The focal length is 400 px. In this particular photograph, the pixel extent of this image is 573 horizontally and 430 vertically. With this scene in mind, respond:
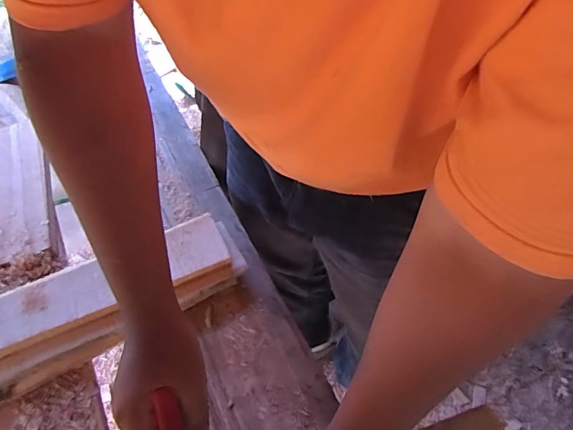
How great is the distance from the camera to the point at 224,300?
1.748 ft

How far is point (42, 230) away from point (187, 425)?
394 mm

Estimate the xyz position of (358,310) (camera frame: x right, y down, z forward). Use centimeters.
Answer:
(10.9, 14.9, 64.1)

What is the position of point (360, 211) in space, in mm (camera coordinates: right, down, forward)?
(80, -4, 462)

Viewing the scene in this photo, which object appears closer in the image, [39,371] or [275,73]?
[275,73]

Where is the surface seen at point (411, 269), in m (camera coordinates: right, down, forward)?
(0.084, 0.038, 0.282)

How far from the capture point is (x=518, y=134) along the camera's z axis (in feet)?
0.561

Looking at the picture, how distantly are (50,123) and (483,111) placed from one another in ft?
0.877

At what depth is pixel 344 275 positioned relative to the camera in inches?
23.12

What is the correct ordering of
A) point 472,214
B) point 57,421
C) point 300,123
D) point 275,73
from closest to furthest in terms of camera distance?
point 472,214, point 275,73, point 300,123, point 57,421

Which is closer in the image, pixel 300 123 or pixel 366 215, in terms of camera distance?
pixel 300 123

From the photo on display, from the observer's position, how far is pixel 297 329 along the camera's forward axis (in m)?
0.517

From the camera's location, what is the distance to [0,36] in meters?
1.000

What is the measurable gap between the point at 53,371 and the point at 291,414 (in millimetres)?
277

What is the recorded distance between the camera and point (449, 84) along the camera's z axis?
0.206 metres

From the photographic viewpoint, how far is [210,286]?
49.8cm

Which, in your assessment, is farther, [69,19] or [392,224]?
[392,224]

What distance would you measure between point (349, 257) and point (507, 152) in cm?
36.3

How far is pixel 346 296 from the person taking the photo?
645 millimetres

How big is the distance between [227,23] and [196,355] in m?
0.248

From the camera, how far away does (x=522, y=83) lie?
6.29 inches

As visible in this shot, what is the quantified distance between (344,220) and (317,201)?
3.9 cm

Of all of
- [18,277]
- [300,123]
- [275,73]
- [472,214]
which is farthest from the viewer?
[18,277]
